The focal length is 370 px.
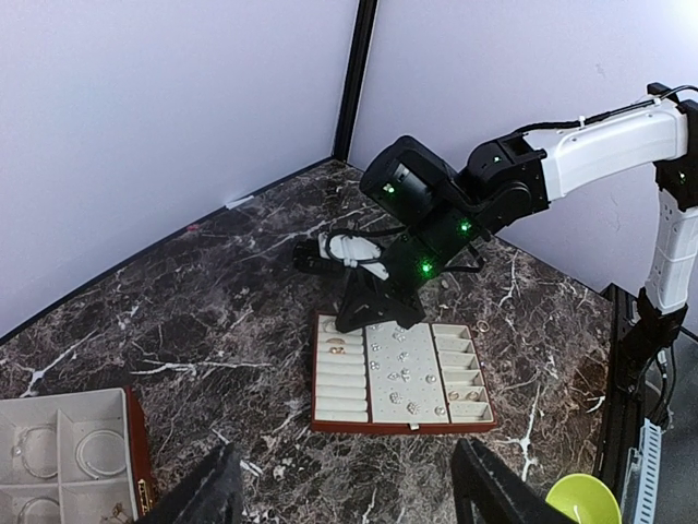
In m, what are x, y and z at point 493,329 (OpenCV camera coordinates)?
(0.232, 0.098, 0.527)

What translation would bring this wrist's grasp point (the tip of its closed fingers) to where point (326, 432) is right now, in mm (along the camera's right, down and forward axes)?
(-17, 126, 281)

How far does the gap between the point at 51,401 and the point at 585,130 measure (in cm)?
57.7

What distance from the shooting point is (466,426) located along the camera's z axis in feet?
1.241

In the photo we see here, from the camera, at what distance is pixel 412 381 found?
412mm

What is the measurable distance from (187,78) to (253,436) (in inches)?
19.23

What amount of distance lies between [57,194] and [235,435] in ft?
1.229

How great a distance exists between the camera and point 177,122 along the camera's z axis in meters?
0.506

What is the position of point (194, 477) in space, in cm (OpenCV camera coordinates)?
(-3.2, 4.7, 6.9)

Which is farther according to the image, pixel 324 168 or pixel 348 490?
pixel 324 168

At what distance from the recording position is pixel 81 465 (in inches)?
10.86

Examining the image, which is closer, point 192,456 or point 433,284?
point 192,456

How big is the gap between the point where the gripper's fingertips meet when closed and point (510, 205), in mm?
286

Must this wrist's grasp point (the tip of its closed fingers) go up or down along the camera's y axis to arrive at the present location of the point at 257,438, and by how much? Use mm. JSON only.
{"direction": "down", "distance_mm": 128}

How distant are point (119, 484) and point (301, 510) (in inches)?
6.89

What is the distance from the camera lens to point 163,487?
29.2 centimetres

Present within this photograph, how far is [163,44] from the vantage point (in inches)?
16.21

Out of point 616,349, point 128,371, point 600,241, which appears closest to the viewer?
point 128,371

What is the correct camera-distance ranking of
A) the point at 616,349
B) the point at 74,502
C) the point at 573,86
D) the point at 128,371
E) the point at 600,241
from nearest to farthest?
the point at 74,502 → the point at 128,371 → the point at 616,349 → the point at 573,86 → the point at 600,241

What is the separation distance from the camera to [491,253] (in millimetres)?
676

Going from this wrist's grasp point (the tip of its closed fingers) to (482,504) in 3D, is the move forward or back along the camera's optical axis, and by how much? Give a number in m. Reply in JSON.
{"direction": "back", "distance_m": 0.032}

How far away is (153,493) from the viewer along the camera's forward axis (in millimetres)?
274

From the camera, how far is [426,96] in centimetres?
74.9

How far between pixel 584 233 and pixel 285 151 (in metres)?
0.663

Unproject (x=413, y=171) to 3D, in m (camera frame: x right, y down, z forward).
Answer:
(0.067, -0.082, 0.325)

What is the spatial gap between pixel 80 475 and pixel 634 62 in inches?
39.01

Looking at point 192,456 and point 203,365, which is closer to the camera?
point 192,456
